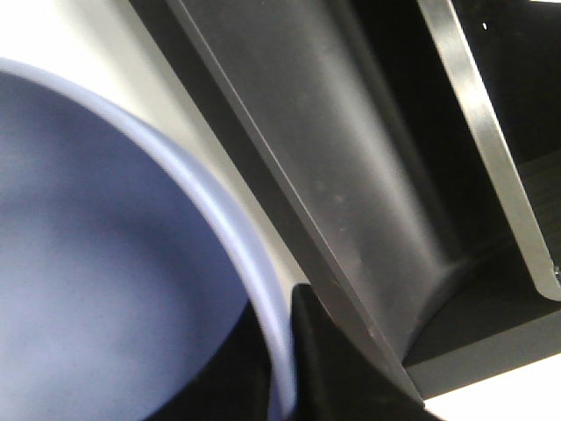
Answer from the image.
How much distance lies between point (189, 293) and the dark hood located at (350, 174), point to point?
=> approx. 6.9 in
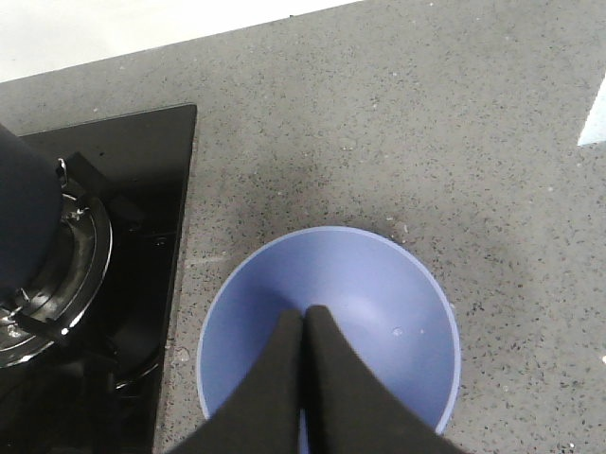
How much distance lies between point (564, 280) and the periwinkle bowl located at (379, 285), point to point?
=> approx. 4.9 in
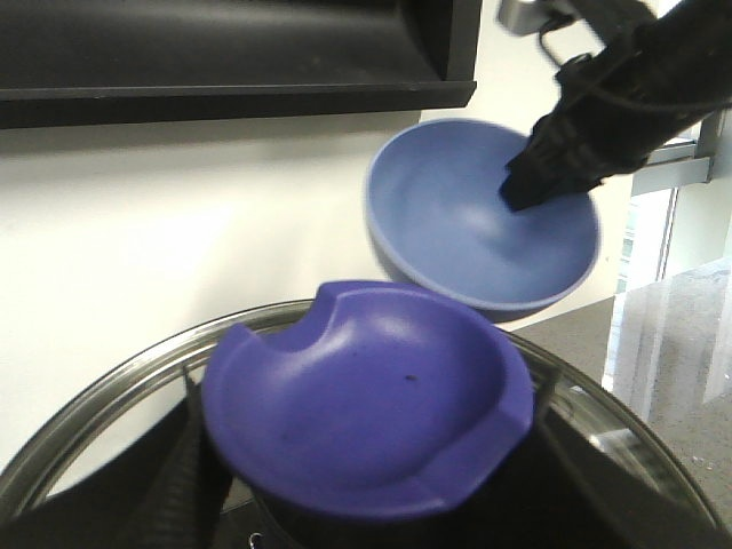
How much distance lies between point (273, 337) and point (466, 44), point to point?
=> approx. 17.0 in
